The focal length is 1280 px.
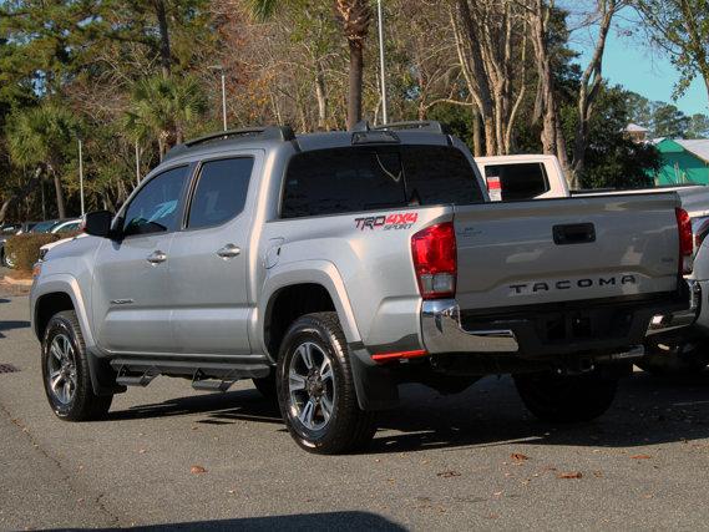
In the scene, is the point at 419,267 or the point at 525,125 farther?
the point at 525,125

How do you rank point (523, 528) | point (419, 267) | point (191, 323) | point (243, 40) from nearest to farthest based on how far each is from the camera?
point (523, 528) < point (419, 267) < point (191, 323) < point (243, 40)

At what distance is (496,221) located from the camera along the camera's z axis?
7.25 metres

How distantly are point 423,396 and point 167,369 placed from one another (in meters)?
2.42

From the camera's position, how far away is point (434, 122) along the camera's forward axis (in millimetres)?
9385

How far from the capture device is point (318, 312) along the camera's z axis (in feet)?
27.0

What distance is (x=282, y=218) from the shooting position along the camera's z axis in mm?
8452

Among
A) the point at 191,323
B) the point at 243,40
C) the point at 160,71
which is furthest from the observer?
the point at 160,71

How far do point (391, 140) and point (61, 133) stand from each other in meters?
51.8

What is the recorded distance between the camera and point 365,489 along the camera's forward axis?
6.97 metres

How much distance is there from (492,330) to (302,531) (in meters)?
1.77

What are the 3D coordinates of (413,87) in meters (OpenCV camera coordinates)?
(2.21, -6.71, 48.16)

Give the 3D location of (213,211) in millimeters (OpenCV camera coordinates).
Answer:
(-987, -384, 8958)

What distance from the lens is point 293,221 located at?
817cm

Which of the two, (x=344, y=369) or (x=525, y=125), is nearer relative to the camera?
(x=344, y=369)

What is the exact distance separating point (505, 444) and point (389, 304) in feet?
4.91

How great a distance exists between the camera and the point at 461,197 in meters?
9.24

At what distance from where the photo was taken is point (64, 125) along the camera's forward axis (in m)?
58.9

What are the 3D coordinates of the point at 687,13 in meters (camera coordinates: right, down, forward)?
(7.22, -5.49, 27.76)

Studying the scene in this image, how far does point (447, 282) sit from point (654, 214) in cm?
155

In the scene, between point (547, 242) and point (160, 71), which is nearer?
point (547, 242)

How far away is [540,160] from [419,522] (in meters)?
12.8

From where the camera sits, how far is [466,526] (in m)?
6.06
